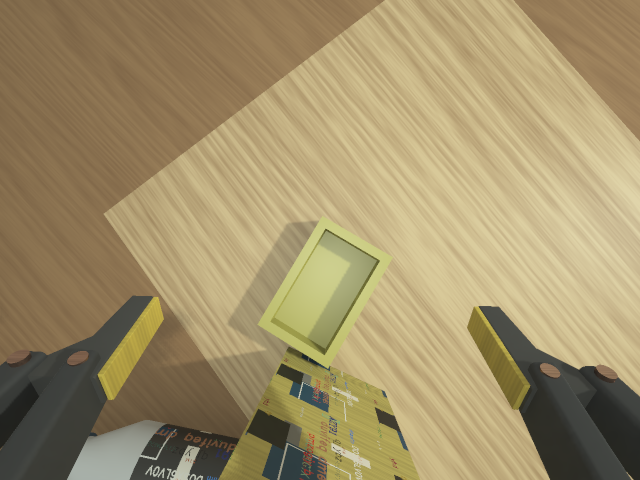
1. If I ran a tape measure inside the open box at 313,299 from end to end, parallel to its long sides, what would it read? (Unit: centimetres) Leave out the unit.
8
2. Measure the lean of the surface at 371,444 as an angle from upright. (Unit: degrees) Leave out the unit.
0
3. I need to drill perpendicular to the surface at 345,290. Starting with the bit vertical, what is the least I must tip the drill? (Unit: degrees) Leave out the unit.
0
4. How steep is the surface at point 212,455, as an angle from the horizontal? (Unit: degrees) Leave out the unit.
67
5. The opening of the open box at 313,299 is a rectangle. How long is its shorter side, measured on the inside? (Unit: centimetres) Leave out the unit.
4
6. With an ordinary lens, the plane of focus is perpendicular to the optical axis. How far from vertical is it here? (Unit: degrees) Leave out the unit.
85
